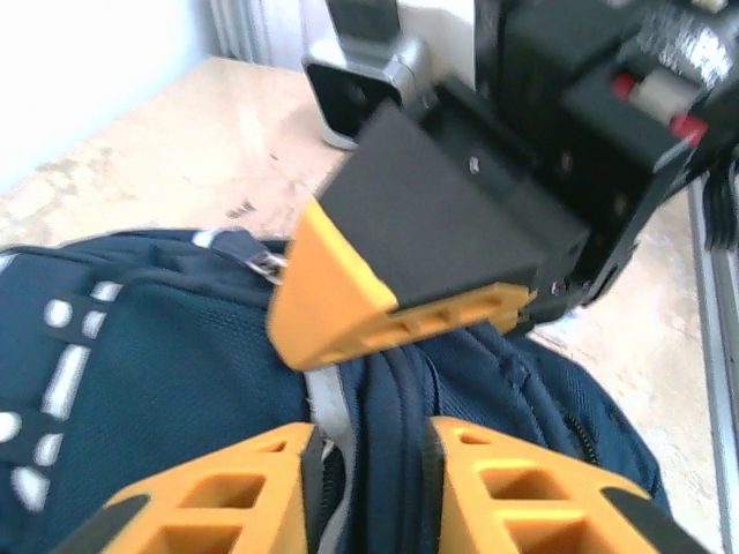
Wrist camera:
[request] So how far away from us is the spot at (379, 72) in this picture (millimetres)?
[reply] approximately 150 mm
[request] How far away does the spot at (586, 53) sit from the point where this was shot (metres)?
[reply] approximately 0.086 m
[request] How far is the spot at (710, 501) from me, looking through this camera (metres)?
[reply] approximately 0.280 m
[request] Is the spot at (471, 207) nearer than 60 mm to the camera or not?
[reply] no
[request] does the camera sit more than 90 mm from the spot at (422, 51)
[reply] yes
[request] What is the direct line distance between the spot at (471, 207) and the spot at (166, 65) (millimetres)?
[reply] approximately 798 mm
